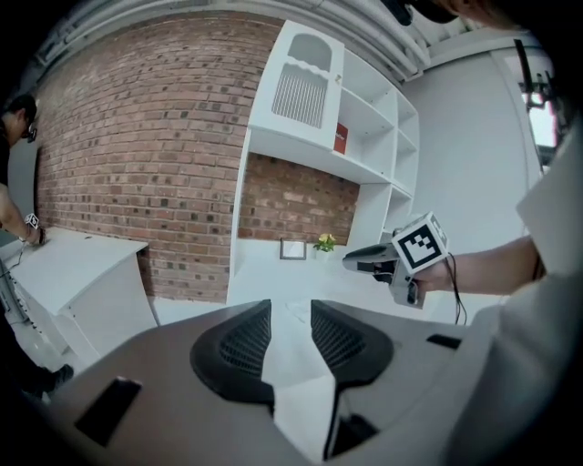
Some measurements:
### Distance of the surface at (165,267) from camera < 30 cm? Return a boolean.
False

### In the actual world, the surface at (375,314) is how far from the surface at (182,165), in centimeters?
~85.9 cm.

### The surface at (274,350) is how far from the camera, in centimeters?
~23.5 cm.

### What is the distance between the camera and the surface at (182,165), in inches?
~21.7 in.

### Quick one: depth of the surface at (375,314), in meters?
~0.072 m.

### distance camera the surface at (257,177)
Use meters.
~0.687 m.

